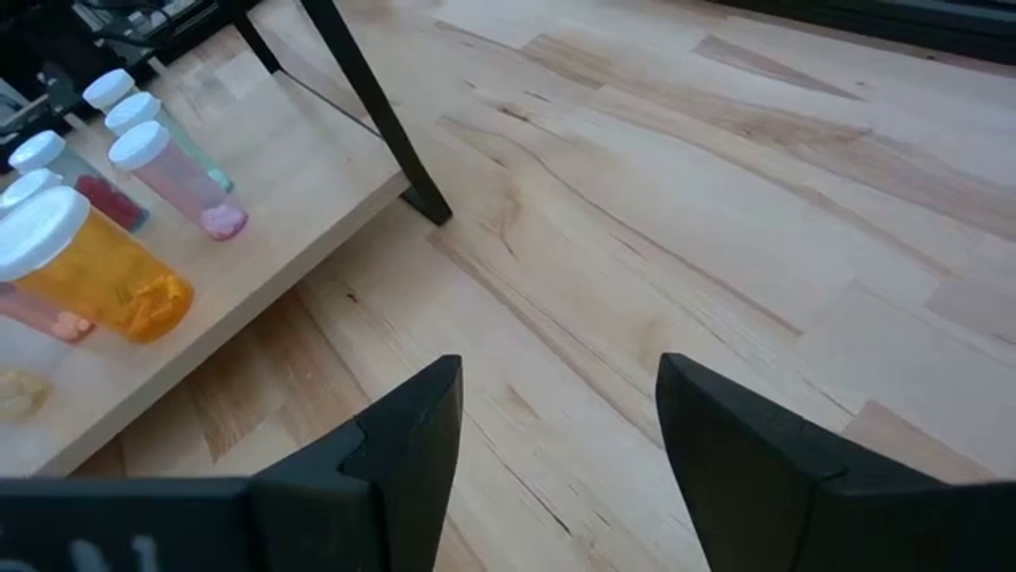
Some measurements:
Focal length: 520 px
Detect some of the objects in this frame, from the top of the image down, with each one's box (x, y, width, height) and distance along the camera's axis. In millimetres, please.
black plastic part: [237, 0, 215, 226], 283 mm
clear bottle with red contents: [110, 121, 138, 119], 236 mm
clear bottle with red contents: [8, 130, 141, 102], 270 mm
orange pill bottle: [0, 186, 194, 157], 202 mm
clear bottle with red contents: [0, 283, 94, 60], 254 mm

